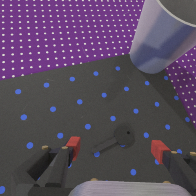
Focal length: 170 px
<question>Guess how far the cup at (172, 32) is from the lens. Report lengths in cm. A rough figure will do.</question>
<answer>17 cm.</answer>
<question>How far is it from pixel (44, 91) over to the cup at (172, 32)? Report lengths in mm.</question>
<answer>165 mm.</answer>
